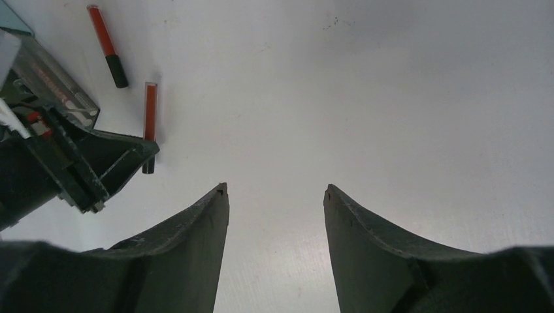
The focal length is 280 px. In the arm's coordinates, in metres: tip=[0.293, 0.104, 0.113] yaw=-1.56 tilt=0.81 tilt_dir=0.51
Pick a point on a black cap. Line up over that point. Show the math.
Black cap: at (117, 71)
Spot straight below the gripper: (332, 153)
Error right in the image ≈ -0.262 m
Error up in the image ≈ 0.079 m
Image right, in the arm's axes = (cos(yaw), sin(yaw)) = (cos(-1.56), sin(-1.56)) = (0.011, -1.000)
Image up, in the arm's axes = (-sin(yaw), cos(yaw)) = (1.000, 0.011)
Move = error right · image right + error up · image up = -0.262 · (0.011, -1.000) + 0.079 · (1.000, 0.011) = (0.076, 0.263) m
Goal = tip + move = (0.293, 0.104) + (0.076, 0.263) = (0.369, 0.367) m
Length of the move = √(0.076² + 0.263²) = 0.274 m
Lined up to begin with (within 0.02 m)? 0.274 ≥ 0.02, so no
